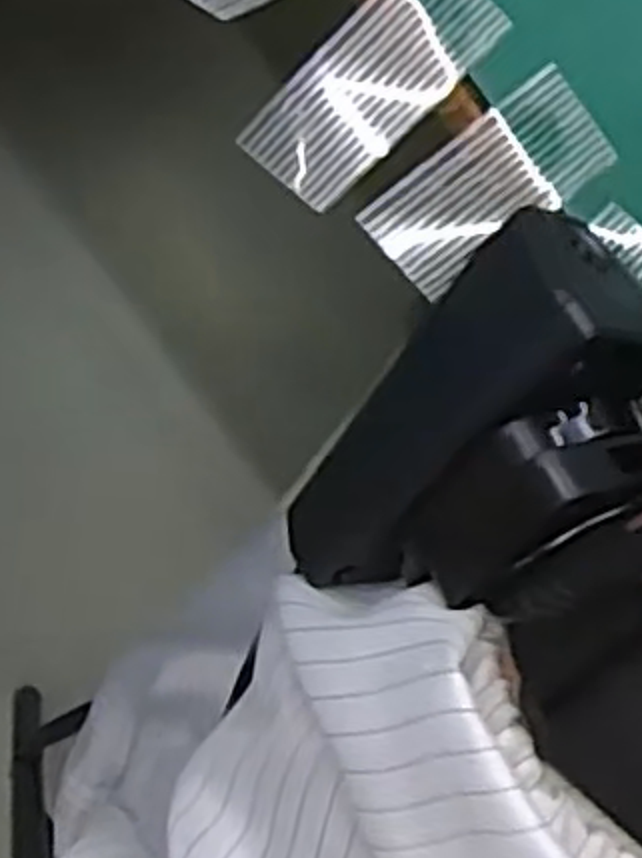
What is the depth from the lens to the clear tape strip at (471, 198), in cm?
20.3
